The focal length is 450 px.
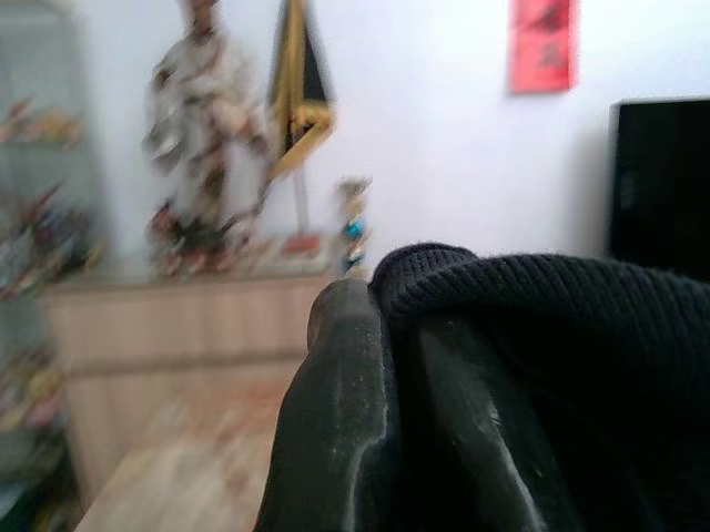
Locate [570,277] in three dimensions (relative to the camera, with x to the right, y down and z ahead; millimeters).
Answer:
(30, 2, 64)

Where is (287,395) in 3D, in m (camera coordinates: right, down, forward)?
(-0.010, 0.019, 0.066)

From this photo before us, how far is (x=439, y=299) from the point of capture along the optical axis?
69 mm

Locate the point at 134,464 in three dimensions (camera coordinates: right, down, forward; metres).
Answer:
(-0.275, 0.244, 0.548)

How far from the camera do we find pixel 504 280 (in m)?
0.068

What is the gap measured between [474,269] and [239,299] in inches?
33.52

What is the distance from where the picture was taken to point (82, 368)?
901 millimetres

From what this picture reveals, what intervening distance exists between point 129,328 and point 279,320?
29.6cm

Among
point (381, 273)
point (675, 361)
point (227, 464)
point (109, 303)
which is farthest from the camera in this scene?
point (109, 303)

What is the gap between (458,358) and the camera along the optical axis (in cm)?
6.3

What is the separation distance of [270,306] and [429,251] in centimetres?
83.0

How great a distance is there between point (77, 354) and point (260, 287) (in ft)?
1.297

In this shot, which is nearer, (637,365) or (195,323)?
(637,365)

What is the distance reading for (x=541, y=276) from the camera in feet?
0.216

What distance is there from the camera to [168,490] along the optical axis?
50.1 cm

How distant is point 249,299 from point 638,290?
860 millimetres

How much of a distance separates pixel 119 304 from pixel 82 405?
23.9 centimetres

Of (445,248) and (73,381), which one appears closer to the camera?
(445,248)

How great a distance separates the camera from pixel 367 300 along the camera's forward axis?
3.06 inches

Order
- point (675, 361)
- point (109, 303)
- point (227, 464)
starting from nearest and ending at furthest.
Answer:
point (675, 361) → point (227, 464) → point (109, 303)

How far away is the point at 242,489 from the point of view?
1.624 ft

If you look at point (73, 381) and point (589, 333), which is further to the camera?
point (73, 381)

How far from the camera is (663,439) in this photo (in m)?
0.065
